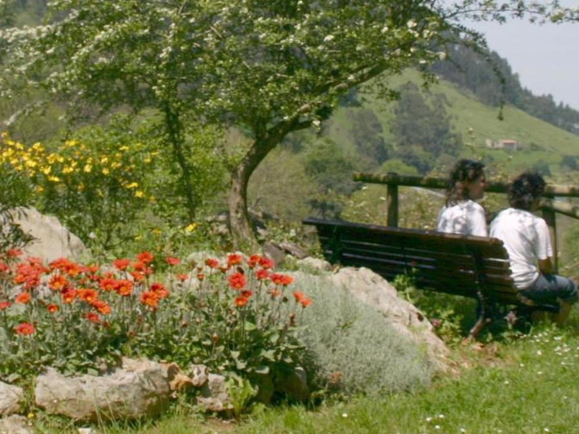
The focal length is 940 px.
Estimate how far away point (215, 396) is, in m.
4.867
